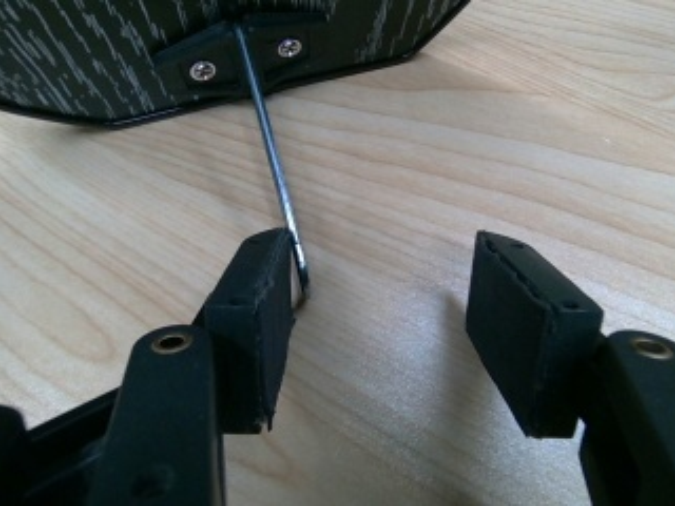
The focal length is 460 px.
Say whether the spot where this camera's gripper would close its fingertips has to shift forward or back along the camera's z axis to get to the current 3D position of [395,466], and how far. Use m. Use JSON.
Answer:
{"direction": "back", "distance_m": 0.019}

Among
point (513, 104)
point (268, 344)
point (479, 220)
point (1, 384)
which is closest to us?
point (268, 344)

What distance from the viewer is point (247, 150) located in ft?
0.446

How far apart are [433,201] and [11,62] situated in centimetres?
10.9

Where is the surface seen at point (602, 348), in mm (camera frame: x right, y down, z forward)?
(39, 14, 67)

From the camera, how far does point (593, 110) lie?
0.474ft

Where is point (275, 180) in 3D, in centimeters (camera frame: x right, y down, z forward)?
(-1.7, -2.0, 12.4)

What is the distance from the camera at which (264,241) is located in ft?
0.298

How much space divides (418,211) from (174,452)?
0.091 metres

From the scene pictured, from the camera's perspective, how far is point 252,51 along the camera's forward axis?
0.411ft

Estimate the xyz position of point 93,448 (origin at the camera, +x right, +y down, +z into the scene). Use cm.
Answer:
(-3.3, 2.6, 6.1)

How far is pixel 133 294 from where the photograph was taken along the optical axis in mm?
113

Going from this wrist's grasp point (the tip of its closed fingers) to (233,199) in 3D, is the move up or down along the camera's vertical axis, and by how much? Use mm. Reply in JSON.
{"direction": "up", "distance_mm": 21}

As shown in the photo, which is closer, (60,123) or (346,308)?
(346,308)

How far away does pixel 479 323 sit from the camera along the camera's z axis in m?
0.096

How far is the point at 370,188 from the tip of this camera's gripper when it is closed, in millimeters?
30

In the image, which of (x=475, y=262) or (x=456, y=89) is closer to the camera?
(x=475, y=262)

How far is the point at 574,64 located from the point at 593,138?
0.113 ft

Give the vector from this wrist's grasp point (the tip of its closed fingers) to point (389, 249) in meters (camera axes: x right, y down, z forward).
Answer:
(0.003, -0.007, 0.007)

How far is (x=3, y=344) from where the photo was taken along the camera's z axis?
4.20 inches

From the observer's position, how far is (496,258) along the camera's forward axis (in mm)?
84

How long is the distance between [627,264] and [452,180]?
50 millimetres

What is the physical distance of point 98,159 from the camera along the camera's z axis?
0.442 ft

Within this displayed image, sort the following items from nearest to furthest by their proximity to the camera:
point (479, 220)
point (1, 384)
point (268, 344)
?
point (268, 344) → point (1, 384) → point (479, 220)

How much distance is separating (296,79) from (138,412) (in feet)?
0.384

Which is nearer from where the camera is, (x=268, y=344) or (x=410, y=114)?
(x=268, y=344)

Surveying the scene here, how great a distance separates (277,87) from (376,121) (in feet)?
0.110
